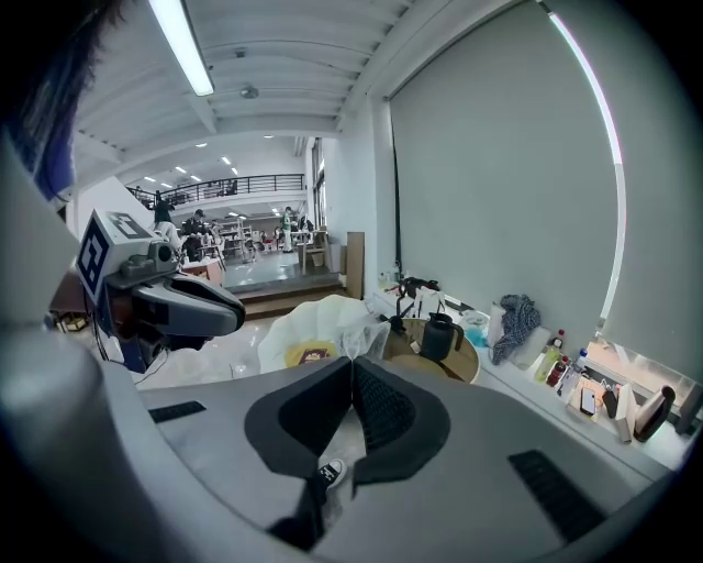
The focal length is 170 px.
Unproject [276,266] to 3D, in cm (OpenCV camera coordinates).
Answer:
(-173.3, -23.7, 358.0)

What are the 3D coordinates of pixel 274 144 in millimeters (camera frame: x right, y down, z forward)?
(-2944, -4965, 4925)

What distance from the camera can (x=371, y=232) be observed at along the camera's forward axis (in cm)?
182.1

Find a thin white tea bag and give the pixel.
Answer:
[363, 334]

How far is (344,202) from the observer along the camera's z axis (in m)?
2.51

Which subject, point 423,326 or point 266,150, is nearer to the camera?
point 423,326

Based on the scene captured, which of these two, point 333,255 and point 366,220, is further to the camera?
point 333,255

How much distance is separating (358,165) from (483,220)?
1634mm

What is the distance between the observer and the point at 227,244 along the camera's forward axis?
4913mm

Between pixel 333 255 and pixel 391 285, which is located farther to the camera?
pixel 333 255

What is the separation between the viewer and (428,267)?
1399 mm

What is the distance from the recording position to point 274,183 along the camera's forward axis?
224.01 inches

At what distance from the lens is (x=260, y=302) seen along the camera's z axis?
2208 millimetres

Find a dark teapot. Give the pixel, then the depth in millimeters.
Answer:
[437,338], 652 millimeters

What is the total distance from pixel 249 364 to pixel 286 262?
2.93 metres

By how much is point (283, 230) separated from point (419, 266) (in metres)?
4.83

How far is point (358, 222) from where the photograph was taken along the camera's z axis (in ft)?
6.93

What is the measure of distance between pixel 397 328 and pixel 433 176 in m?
1.20

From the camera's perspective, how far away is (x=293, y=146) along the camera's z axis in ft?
16.92
